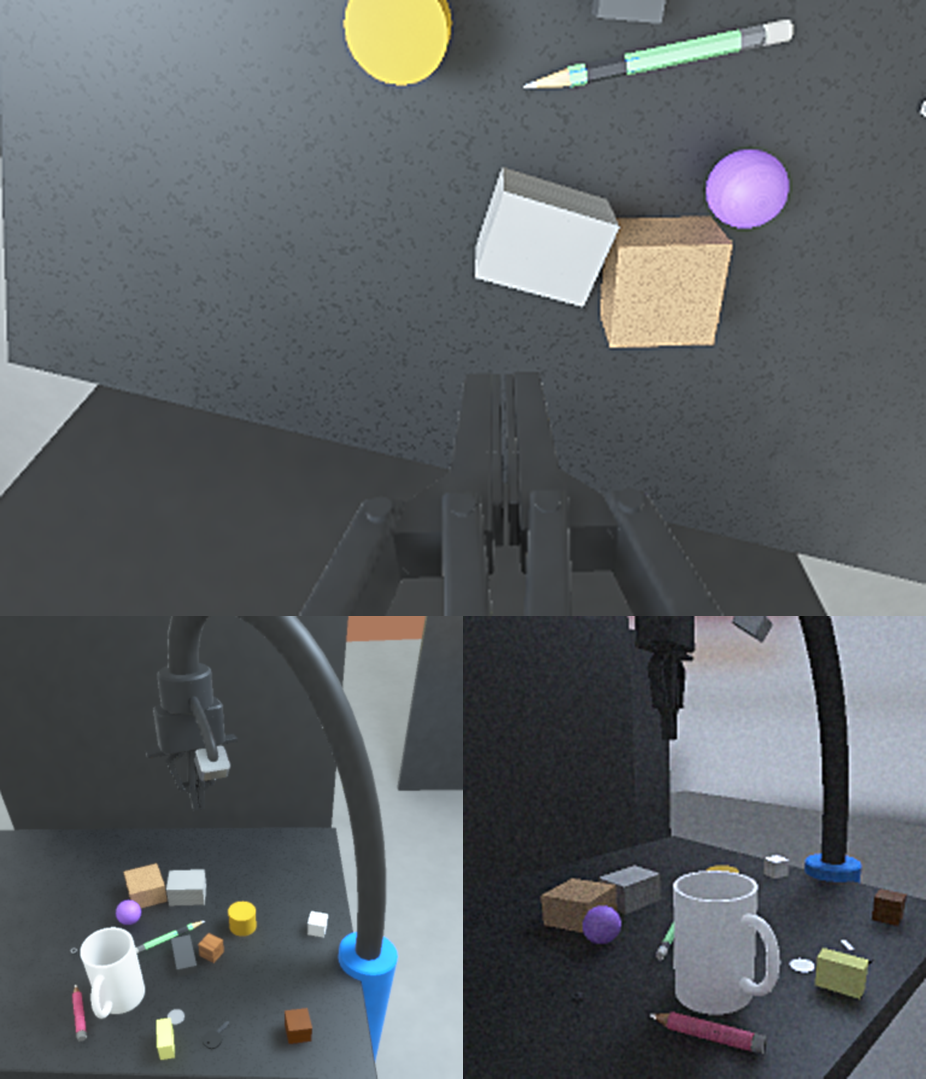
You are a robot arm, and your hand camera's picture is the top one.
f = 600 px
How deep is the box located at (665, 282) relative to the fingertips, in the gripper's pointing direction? About 0.180 meters
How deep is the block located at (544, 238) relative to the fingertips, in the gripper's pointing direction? About 0.181 meters
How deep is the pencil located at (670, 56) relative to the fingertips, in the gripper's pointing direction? About 0.213 meters
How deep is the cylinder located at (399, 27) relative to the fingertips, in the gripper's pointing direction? About 0.184 meters
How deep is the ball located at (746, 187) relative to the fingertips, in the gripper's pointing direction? About 0.182 meters
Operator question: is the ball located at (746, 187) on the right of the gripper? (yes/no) Yes
